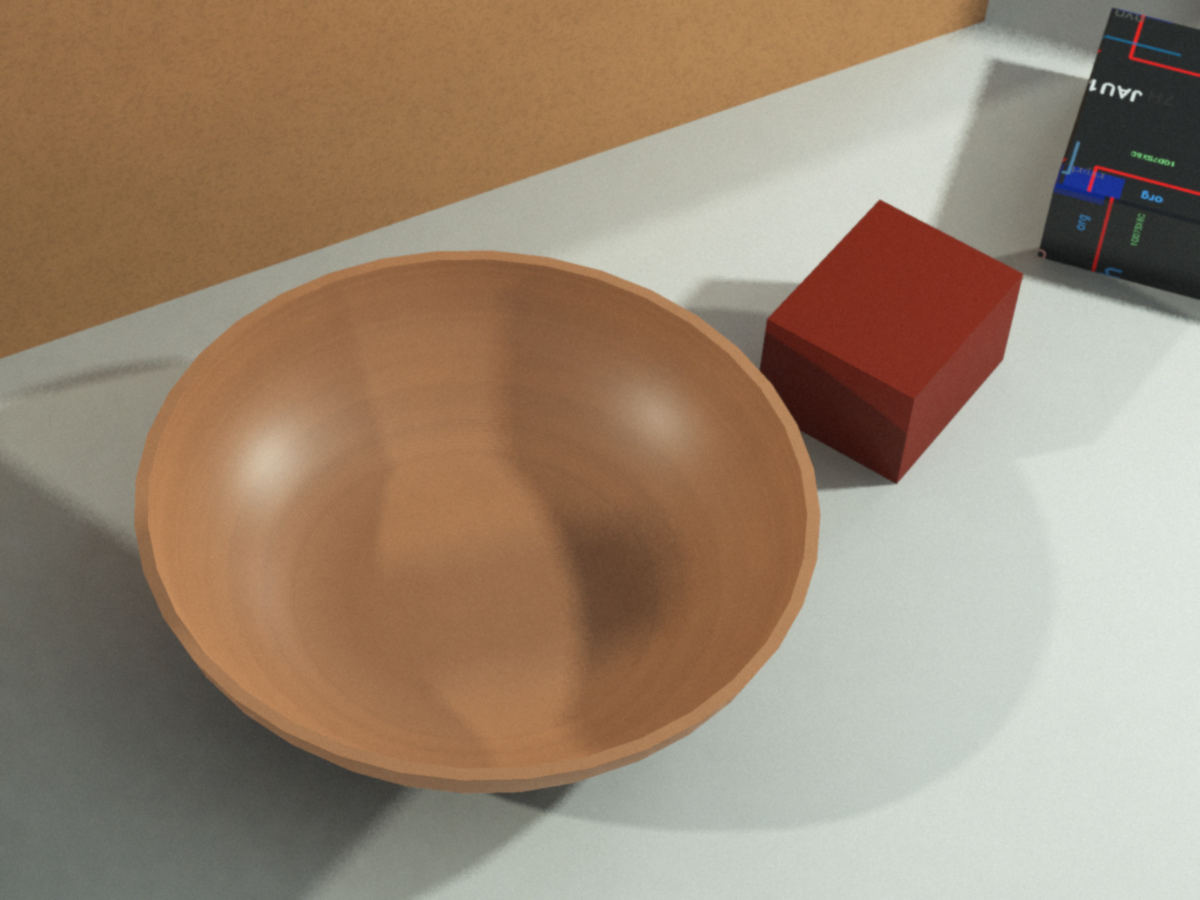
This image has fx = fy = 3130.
what depth is the bowl @ 476,519 at
(Unit: centimetres)
Answer: 73.9cm
Looking at this photo, what's the depth of the spot at pixel 985,68? (Unit: centimetres)
Answer: 85.9cm
How far away does the spot at pixel 158,847 sit from the point where this was shot? (Unit: centimetres)
Answer: 68.0cm
Not the pixel distance, the real one: how far is the bowl @ 476,519 from the spot at pixel 478,386? (Unit: centimetres)
Answer: 3.5cm
Checking: how far is the block @ 889,338 from the spot at pixel 369,794? (Unit: centimetres)
Answer: 16.8cm
Along the viewing direction, how far away is the spot at pixel 478,386? (Unit: centimetres)
Answer: 75.5cm
What's the distance from my viewpoint to the spot at pixel 979,768? (Unit: centimetres)
Answer: 70.6cm
What distance separates the spot at pixel 369,794 from the camera? (Unit: centimetres)
Answer: 69.2cm
